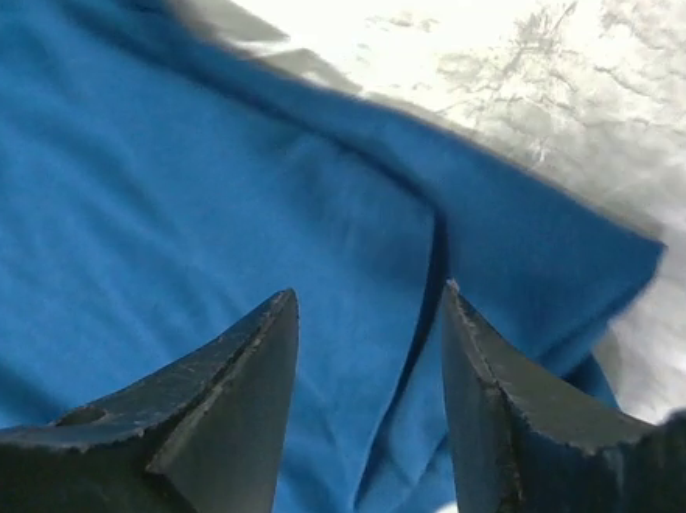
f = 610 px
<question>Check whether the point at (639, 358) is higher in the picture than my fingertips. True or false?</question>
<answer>false</answer>
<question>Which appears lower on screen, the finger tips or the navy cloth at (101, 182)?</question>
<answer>the finger tips</answer>
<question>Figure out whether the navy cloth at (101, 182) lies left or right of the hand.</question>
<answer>left</answer>
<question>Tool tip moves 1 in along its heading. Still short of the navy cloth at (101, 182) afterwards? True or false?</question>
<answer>true</answer>
